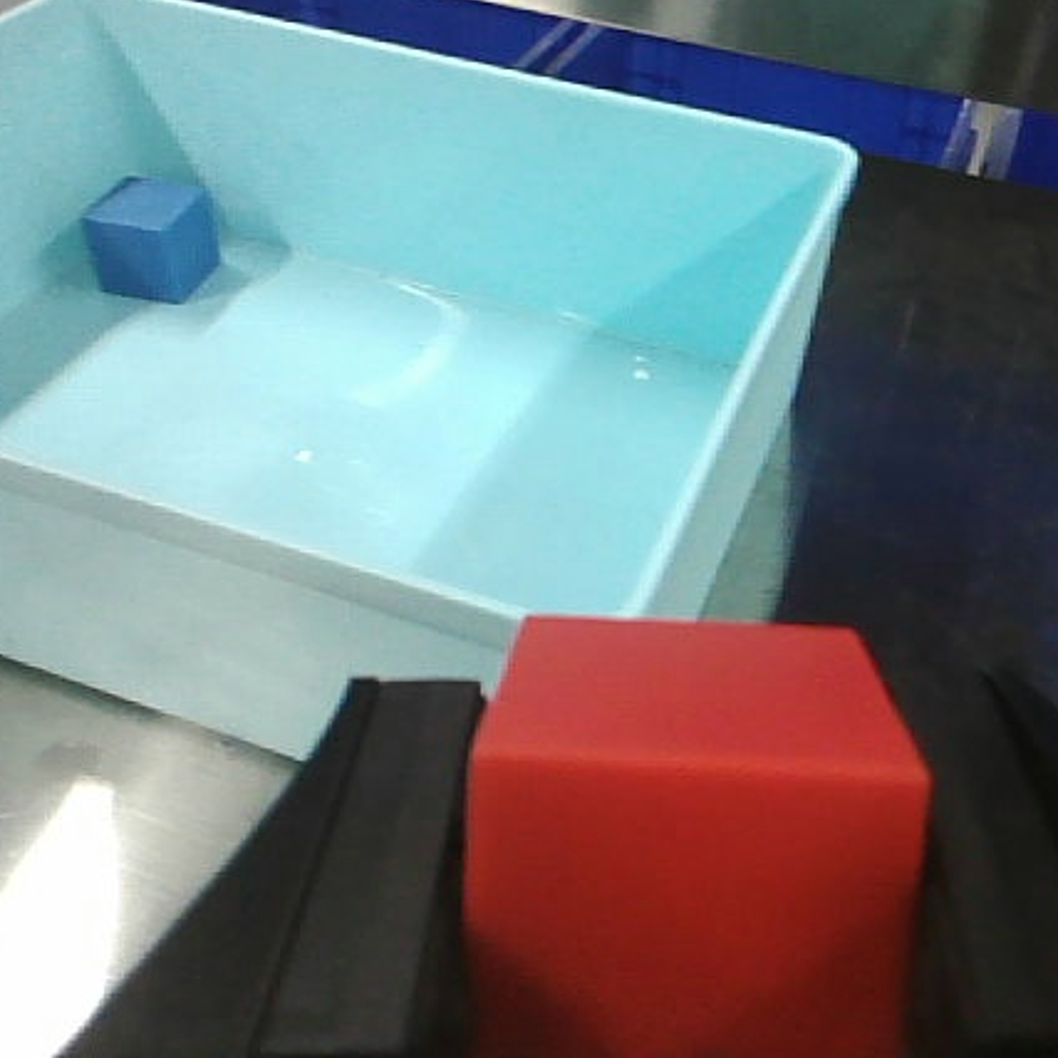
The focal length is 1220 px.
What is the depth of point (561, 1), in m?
0.62
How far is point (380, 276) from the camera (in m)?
0.51
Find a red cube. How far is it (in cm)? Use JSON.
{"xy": [699, 799], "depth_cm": 9.1}
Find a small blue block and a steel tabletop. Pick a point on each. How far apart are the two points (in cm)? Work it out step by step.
Small blue block: at (147, 239), depth ≈ 47.2 cm
Steel tabletop: at (11, 861), depth ≈ 31.4 cm
Difference across the image ≈ 18.5 cm
Depth difference = 47.2 − 31.4 = 15.8 cm
Total distance = √(difference across the image² + depth difference²) = √(18.5² + 15.8²) = 24.3 cm
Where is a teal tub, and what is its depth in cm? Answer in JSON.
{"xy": [184, 590], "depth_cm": 29.3}
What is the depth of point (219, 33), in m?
0.47
